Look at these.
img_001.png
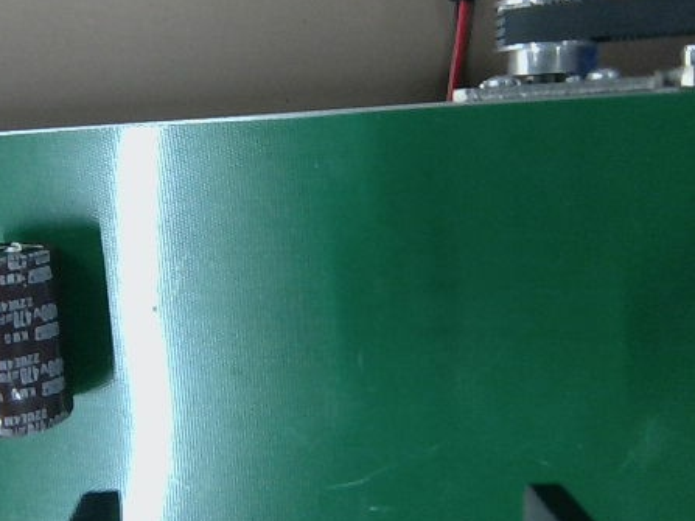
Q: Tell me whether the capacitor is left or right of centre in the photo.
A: left
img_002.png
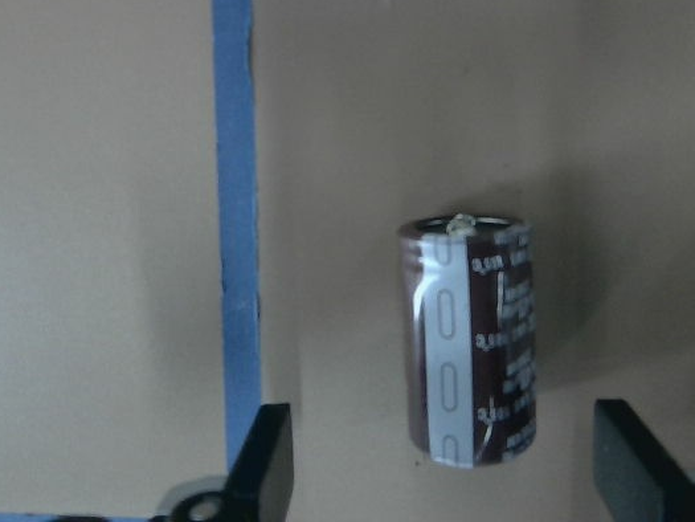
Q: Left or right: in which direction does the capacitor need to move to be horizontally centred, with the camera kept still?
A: left
